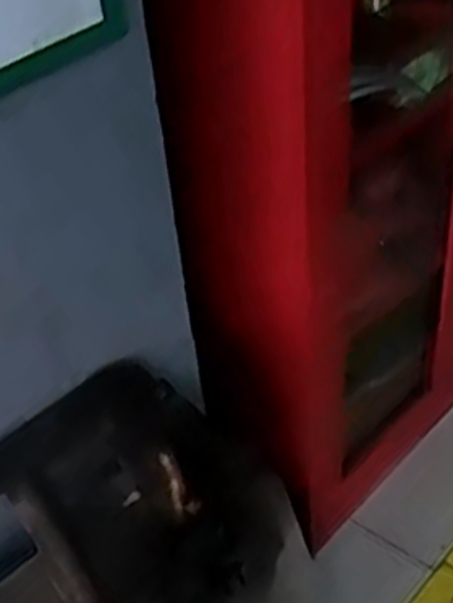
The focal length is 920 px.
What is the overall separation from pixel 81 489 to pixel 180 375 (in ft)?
0.600

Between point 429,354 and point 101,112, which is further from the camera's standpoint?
point 429,354

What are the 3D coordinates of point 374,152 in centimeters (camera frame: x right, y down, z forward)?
(24.1, -24.0, 149.8)

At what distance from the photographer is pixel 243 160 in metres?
1.242

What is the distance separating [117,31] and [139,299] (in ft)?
0.934

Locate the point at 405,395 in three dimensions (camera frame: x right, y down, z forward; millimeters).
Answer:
(366, 192, 1846)

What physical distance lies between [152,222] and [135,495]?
321 mm

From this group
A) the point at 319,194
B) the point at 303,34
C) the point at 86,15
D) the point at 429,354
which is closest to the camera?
the point at 86,15

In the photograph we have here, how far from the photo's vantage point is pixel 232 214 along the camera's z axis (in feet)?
4.242

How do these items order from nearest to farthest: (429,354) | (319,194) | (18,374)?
1. (18,374)
2. (319,194)
3. (429,354)

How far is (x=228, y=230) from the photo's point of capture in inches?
51.49

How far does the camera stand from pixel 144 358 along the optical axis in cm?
106.1

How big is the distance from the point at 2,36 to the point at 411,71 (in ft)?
2.567

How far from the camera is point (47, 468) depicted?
986 millimetres

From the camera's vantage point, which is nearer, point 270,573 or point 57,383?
point 57,383

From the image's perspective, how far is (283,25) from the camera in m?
1.090

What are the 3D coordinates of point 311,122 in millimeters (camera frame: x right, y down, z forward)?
(107, -222, 1157)

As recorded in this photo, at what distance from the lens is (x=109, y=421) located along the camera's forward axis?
1.037 metres

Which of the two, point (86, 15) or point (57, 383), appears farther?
point (57, 383)

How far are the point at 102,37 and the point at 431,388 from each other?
48.09 inches

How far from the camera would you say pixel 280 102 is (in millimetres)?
1156

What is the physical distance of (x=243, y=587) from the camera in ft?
4.038

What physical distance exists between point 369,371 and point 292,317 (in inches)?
20.62
